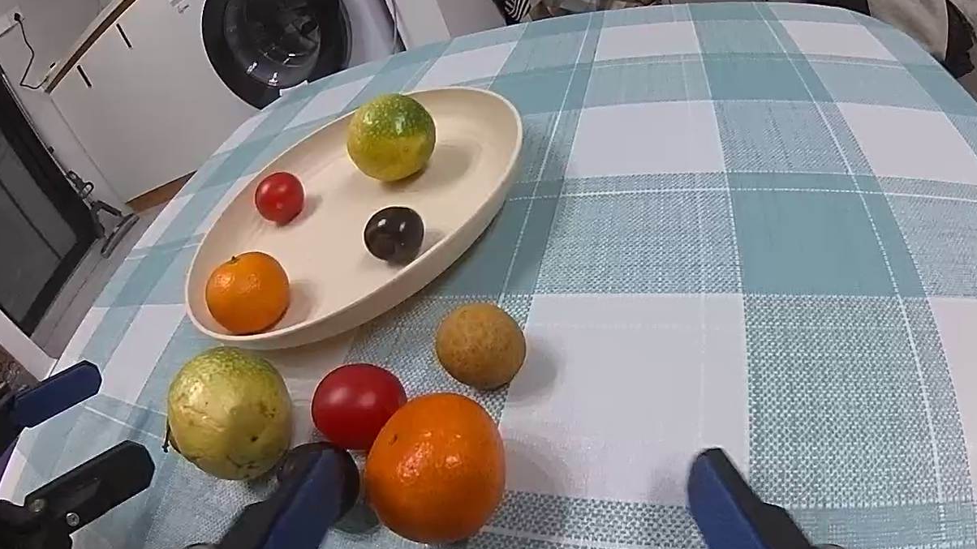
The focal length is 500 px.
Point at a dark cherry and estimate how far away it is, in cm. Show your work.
Location: (393, 232)
Endpoints: (386, 261), (400, 206)
Apparent size = √((400 - 386)² + (261 - 206)²) = 57 px
Actual size ≈ 2.4 cm
Distance = focal length · actual size / apparent size = 500 · 2.4 / 57 = 21.1 cm
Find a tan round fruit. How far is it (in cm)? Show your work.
Location: (479, 338)
Endpoints: (449, 314), (513, 377)
Apparent size = √((513 - 449)² + (377 - 314)²) = 90 px
Actual size ≈ 2.7 cm
Distance = focal length · actual size / apparent size = 500 · 2.7 / 90 = 15.0 cm
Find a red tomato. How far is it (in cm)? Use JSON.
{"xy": [357, 396], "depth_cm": 14.5}
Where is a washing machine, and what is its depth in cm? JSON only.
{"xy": [285, 31], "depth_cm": 124.4}
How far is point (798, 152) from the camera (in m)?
0.20
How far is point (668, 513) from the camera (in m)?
0.12
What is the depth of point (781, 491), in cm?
11.4
